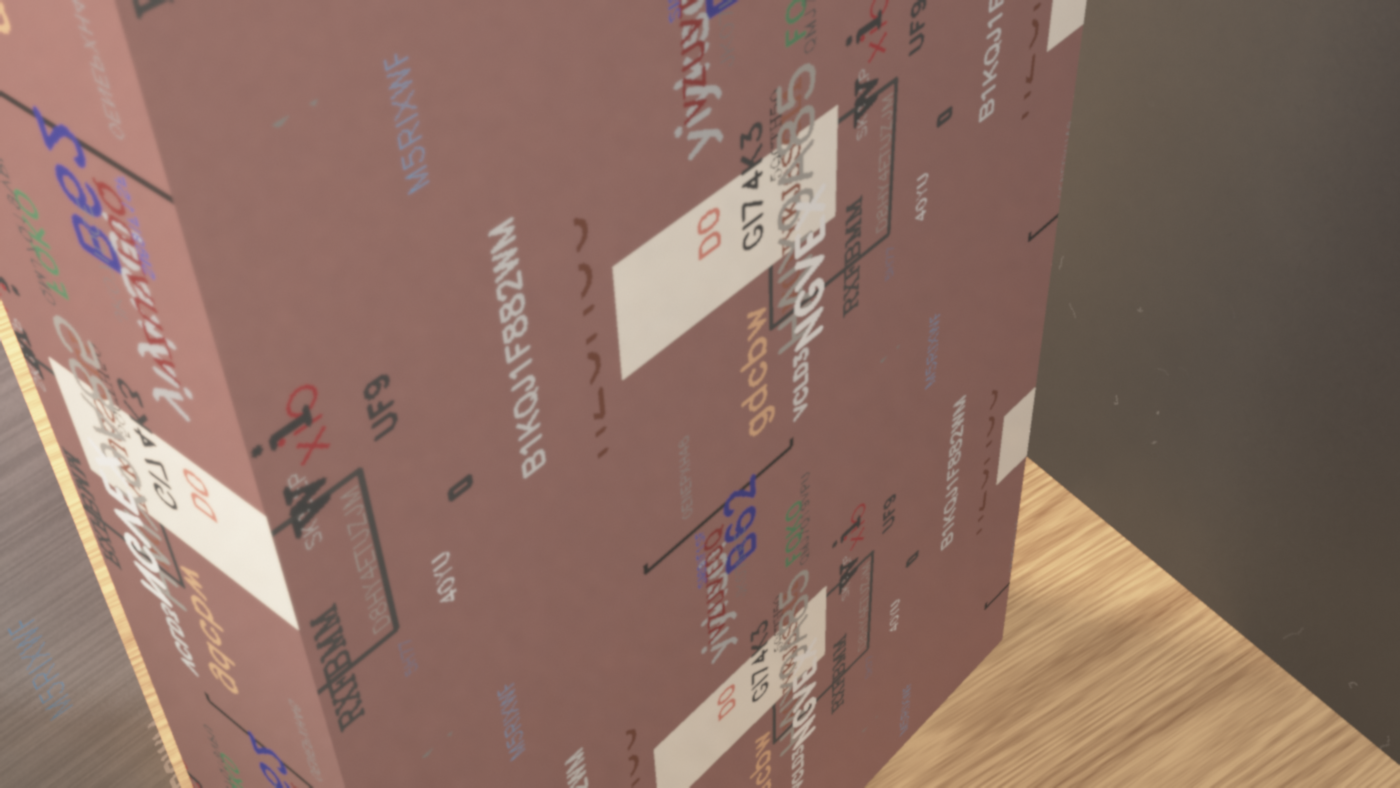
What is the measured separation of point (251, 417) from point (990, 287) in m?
0.185

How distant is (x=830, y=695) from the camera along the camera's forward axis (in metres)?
0.383

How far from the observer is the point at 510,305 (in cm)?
23.6

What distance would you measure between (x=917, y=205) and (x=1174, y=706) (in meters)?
0.187

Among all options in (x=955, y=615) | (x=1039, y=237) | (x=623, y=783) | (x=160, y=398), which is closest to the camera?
(x=160, y=398)

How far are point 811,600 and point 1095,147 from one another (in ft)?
0.467

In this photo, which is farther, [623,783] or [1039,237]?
[1039,237]

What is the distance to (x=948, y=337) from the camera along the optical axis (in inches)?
13.72

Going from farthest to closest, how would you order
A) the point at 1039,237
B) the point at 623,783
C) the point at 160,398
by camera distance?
the point at 1039,237, the point at 623,783, the point at 160,398

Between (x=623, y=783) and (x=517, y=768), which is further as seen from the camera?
(x=623, y=783)

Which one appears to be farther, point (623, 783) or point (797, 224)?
point (623, 783)

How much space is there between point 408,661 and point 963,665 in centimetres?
21.9

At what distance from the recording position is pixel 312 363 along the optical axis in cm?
21.1

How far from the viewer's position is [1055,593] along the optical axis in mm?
469

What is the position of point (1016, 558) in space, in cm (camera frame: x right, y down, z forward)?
(8.5, 4.4, 47.8)

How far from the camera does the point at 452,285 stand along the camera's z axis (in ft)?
0.738

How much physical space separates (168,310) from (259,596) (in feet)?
0.162

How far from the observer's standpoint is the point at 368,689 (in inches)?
9.83

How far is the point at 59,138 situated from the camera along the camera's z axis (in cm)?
19.6

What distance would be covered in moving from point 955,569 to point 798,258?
14.1 cm

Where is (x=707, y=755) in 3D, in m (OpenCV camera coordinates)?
(0.001, 0.071, 0.348)

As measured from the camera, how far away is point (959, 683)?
0.446 m

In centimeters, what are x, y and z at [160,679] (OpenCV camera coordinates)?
(-8.9, 4.7, 29.3)
